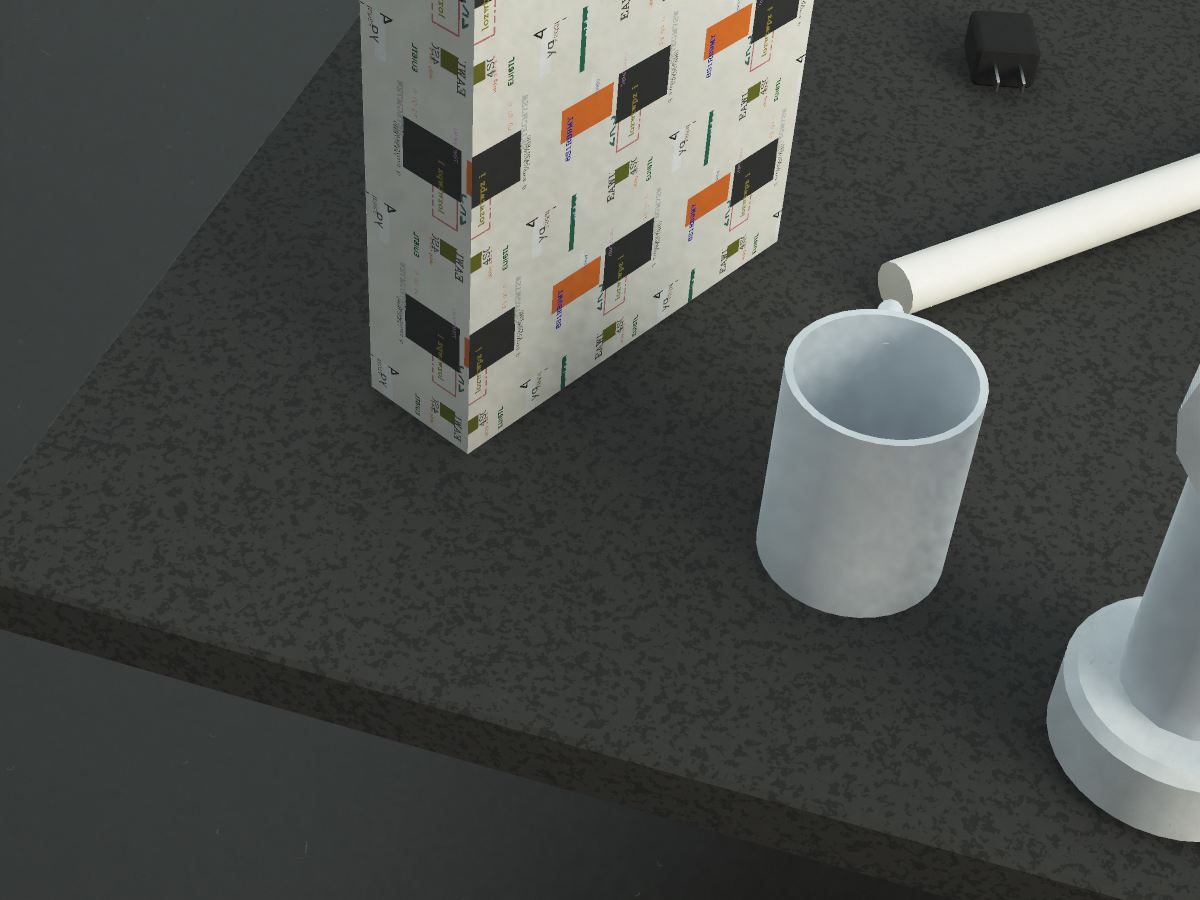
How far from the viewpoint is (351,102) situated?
94.9 cm

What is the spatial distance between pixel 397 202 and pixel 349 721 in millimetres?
191

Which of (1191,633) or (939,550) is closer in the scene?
(1191,633)

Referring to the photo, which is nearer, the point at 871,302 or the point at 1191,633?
the point at 1191,633

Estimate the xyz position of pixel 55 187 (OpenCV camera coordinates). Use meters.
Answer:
(-0.521, -0.251, 1.879)

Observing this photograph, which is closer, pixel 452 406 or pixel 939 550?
pixel 939 550

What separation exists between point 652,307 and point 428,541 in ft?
0.512

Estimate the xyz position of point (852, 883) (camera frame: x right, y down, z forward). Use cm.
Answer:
(17.6, 30.2, 136.6)

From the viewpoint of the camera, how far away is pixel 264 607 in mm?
716

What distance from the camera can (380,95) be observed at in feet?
2.289

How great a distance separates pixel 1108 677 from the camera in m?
0.669

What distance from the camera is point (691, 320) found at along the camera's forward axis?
84.7 centimetres

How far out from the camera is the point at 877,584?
2.351 feet

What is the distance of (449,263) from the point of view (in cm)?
72.1

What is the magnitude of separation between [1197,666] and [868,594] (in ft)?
0.429

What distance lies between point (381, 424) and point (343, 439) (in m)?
0.017

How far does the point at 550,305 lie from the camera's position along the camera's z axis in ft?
2.520

